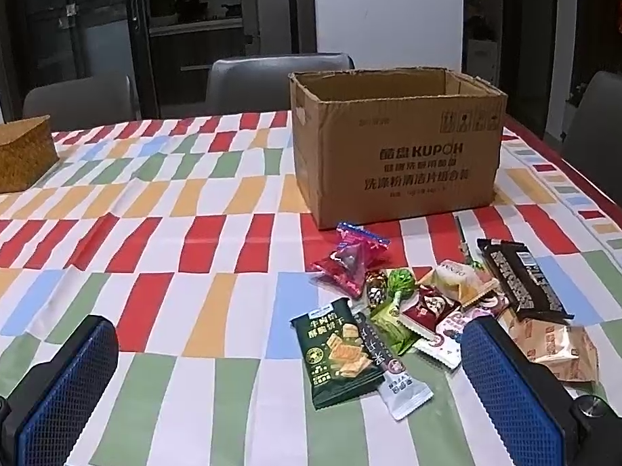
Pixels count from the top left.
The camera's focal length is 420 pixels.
Question: With the gripper at the image centre, which of its sides is more likely to bump the woven brown box near (6, 157), left or right?
Answer: Left.

Question: Looking at a transparency of this image from its reverse side, is the woven brown box near (6, 157) to the left or right?
Answer: Right.

